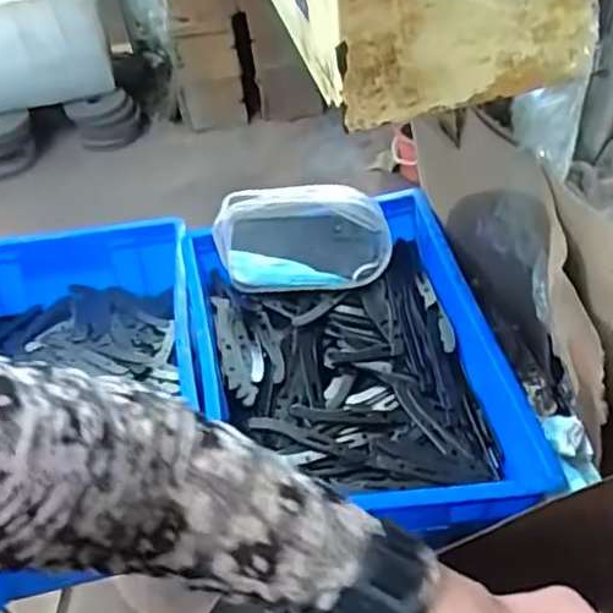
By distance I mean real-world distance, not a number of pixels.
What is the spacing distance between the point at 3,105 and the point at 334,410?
6.072ft

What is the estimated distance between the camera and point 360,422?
28.96 inches

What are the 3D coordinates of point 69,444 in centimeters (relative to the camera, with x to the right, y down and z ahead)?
(-9.7, 5.6, 28.9)

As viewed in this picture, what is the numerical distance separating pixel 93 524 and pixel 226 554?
0.07 meters

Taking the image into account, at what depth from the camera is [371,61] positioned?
1.527ft

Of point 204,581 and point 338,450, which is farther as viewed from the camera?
point 338,450

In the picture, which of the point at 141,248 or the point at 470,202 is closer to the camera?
the point at 470,202

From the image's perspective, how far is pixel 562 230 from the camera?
52.4 cm

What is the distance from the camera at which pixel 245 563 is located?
1.135 ft

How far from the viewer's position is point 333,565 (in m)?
0.36

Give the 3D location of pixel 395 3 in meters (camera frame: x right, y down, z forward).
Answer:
(0.057, -0.192, 0.440)

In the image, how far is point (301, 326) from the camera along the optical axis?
802 mm

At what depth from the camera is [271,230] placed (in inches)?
32.94

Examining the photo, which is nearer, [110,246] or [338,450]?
[338,450]

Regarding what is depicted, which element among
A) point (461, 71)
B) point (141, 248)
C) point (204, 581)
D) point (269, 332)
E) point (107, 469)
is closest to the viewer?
point (107, 469)

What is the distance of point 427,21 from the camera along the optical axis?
1.472 feet

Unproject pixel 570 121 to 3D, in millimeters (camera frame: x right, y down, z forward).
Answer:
(206, -144, 537)

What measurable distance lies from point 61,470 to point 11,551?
0.04 m

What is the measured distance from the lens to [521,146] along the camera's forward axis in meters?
0.58

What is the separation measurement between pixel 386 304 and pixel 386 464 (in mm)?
196

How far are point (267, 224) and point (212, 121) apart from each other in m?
1.50

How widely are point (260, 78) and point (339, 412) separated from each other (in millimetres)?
1597

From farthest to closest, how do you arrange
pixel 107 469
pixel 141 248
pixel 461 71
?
pixel 141 248 → pixel 461 71 → pixel 107 469
